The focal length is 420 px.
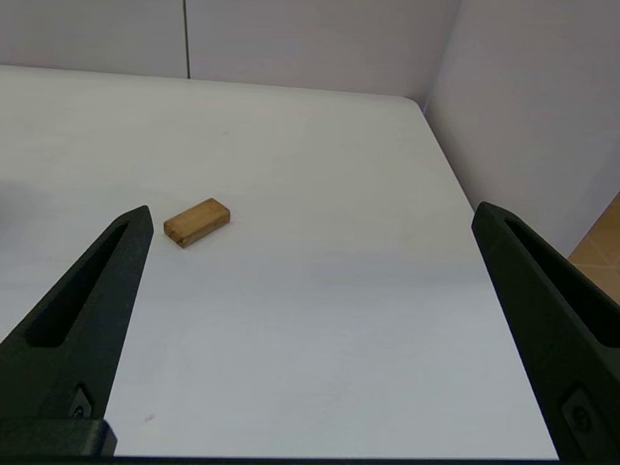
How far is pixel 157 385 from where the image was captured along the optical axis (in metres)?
0.269

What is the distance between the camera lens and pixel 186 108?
601 mm

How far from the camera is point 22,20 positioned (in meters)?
0.588

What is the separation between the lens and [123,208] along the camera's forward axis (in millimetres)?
407

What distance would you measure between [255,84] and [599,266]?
1.541 m

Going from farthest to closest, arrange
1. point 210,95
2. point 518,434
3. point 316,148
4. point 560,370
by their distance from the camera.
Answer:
point 210,95 → point 316,148 → point 518,434 → point 560,370

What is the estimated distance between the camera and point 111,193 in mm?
424

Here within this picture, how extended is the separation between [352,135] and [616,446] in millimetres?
551

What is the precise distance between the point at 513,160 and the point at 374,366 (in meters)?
0.283

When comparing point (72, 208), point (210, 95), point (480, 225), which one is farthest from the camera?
point (210, 95)

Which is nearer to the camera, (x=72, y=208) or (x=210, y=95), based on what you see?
(x=72, y=208)

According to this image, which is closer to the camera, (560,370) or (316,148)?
(560,370)

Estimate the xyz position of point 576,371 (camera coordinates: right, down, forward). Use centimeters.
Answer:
(4.9, 2.6, 8.1)

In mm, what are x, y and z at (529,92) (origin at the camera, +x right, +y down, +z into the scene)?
(219, -140, 438)

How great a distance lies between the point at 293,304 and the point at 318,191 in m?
0.171

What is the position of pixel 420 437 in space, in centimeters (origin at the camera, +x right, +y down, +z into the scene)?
(7.0, 13.1, 27.0)

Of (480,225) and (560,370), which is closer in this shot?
(560,370)

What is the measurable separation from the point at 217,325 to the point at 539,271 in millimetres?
257

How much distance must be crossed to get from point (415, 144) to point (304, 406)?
428 mm

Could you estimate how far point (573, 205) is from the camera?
0.365 metres

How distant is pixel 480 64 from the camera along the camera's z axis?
0.544 meters

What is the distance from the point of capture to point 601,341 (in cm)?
8.8

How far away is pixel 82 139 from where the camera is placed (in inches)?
19.73
